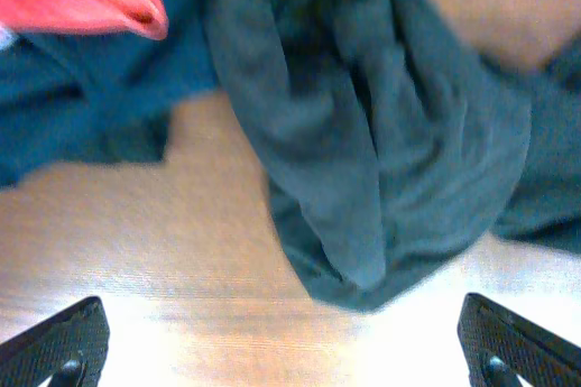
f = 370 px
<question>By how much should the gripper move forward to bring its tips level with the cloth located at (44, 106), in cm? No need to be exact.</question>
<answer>16 centimeters</answer>
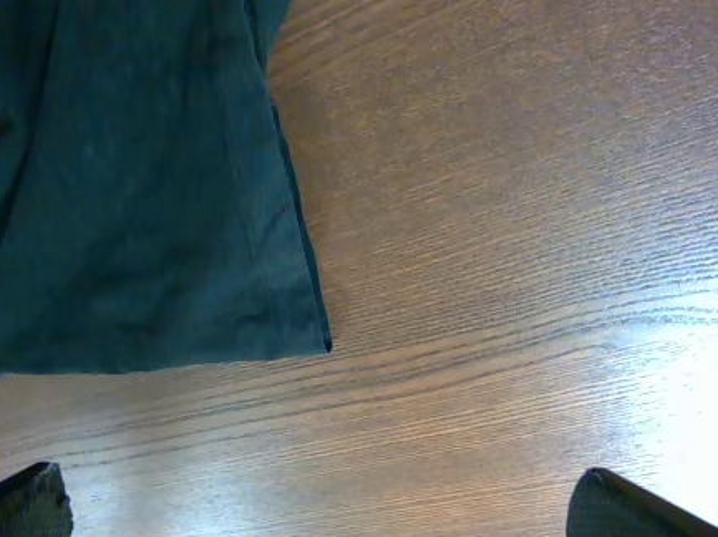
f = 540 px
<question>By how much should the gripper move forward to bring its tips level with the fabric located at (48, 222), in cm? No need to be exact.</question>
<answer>21 centimeters</answer>
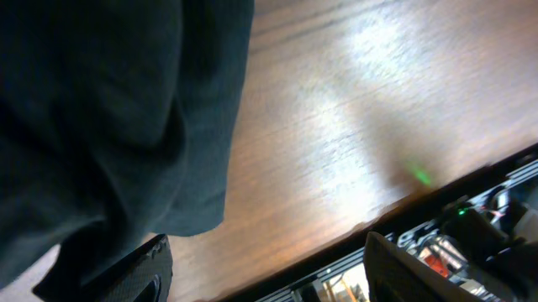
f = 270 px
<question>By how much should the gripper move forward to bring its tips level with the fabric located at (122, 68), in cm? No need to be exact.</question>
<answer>6 centimeters</answer>
